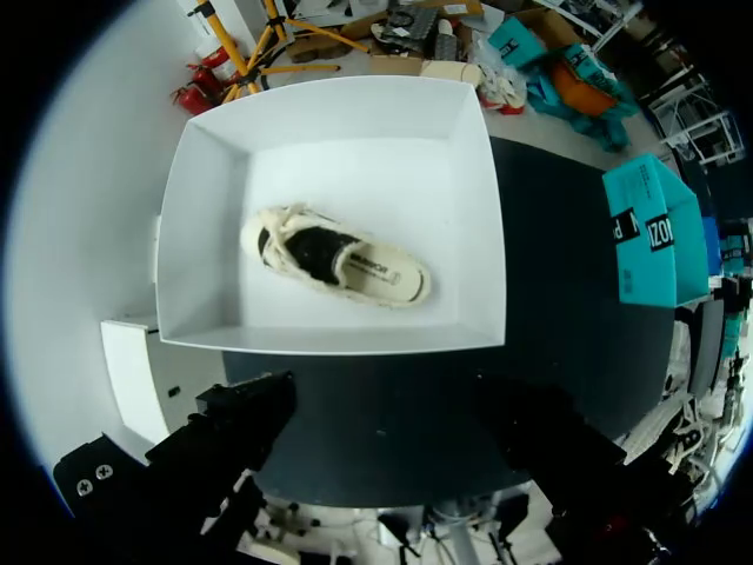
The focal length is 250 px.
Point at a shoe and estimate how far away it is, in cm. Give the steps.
Position in the image: (304, 246)
Edges: (322, 290), (350, 229)
Apparent size = √((350 - 322)² + (290 - 229)²) = 67 px
True size ≈ 7.7 cm
Depth = focal length · true size / apparent size = 250 · 7.7 / 67 = 28.7 cm
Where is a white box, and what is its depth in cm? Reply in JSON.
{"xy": [385, 153], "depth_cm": 33.9}
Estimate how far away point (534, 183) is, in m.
0.35
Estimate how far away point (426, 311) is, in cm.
34.4
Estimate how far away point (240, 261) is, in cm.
33.9
